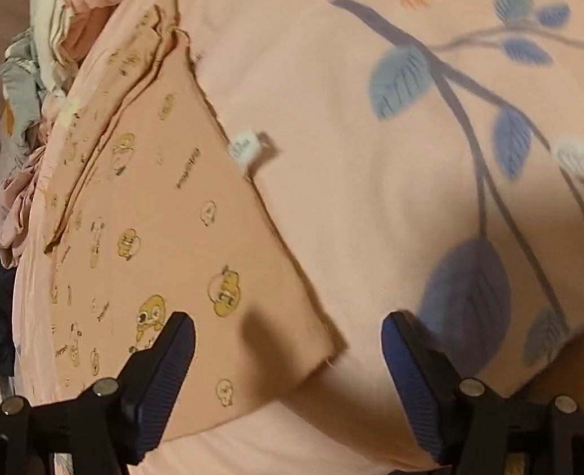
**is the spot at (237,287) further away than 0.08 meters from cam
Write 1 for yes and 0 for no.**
1

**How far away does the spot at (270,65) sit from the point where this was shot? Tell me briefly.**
The spot at (270,65) sits about 0.175 meters away.

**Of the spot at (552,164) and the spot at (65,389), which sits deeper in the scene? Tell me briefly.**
That's the spot at (65,389).

